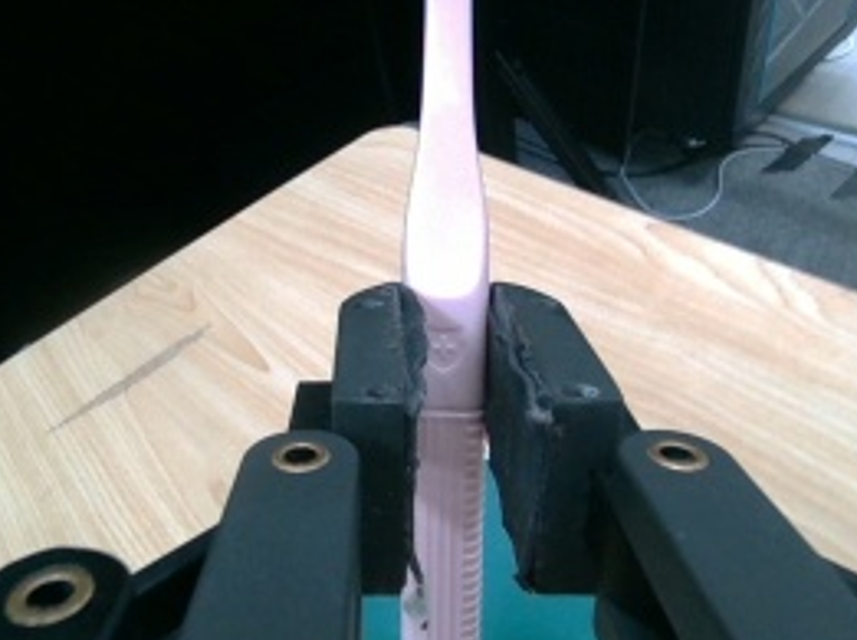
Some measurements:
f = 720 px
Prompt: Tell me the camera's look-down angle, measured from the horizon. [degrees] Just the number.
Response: 43

